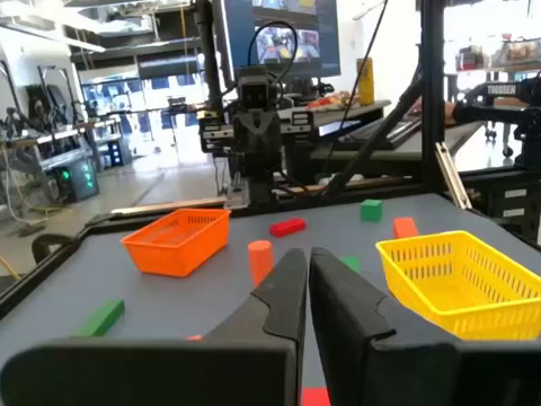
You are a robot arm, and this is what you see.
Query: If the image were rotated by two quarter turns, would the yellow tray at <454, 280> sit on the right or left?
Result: Left.
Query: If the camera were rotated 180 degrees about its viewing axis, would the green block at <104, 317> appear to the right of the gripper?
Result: Yes.
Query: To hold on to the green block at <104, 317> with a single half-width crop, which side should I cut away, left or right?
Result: Right.
